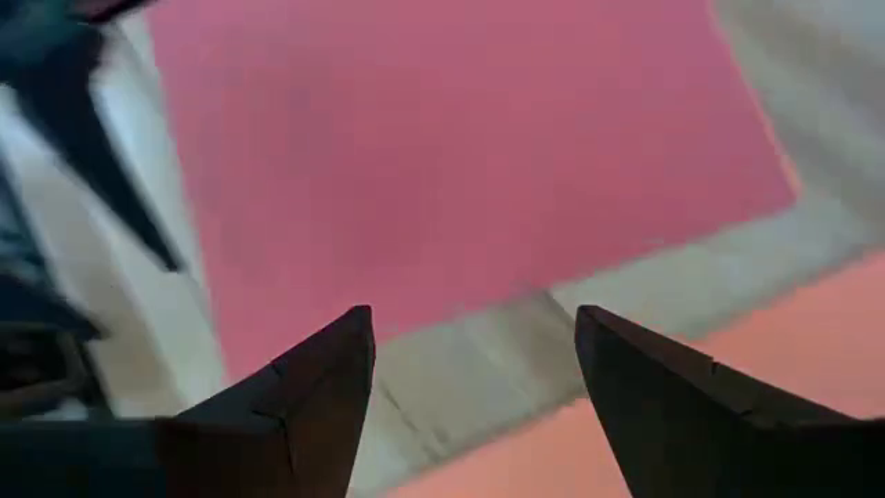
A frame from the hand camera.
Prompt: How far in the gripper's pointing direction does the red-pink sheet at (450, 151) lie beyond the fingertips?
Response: ~69 millimetres

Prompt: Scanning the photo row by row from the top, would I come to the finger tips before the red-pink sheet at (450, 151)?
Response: no

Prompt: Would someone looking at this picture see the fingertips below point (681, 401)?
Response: no

